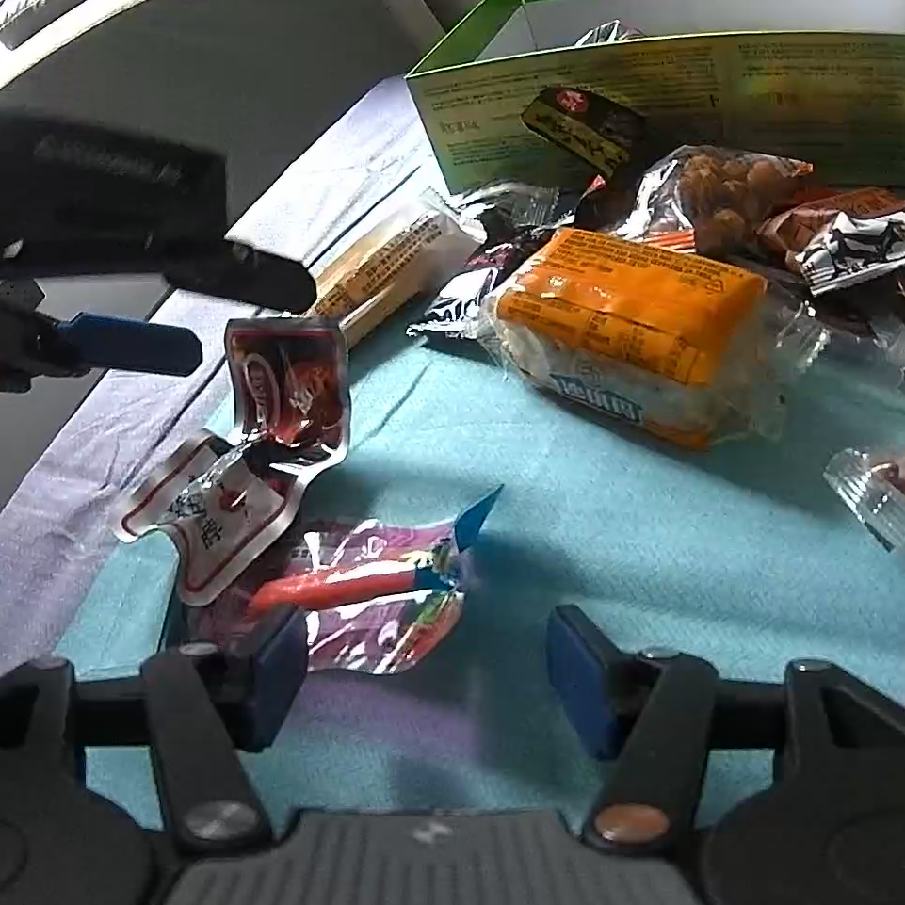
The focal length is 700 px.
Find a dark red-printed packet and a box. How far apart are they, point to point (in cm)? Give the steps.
Dark red-printed packet: pixel (224, 498), depth ≈ 19.4 cm
Box: pixel (868, 65), depth ≈ 19.6 cm
Gap in the image plane ≈ 27.6 cm
Depth gap = 19.6 − 19.4 = 0.2 cm
Total distance = √(gap in the image plane² + depth gap²) = √(27.6² + 0.2²) = 27.6 cm
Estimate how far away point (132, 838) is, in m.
0.05
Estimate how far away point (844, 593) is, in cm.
14.4
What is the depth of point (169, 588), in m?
0.22
